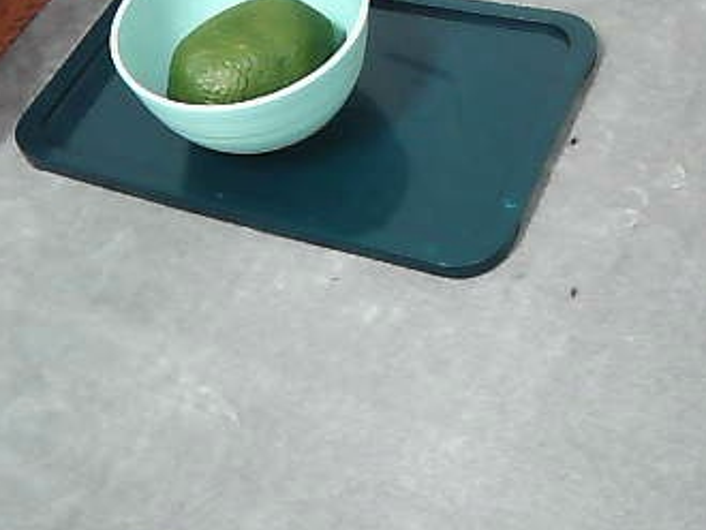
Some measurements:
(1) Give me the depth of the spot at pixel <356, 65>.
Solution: ~442 mm
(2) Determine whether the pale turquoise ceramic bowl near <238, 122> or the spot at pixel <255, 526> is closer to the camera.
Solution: the spot at pixel <255, 526>
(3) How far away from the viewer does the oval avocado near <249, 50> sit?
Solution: ~447 mm
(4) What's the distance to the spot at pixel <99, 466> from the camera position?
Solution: ~390 mm
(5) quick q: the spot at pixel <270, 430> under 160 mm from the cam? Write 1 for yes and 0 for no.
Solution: 0
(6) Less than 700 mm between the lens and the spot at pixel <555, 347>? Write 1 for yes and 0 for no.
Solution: 1
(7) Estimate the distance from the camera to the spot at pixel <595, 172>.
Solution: ~437 mm
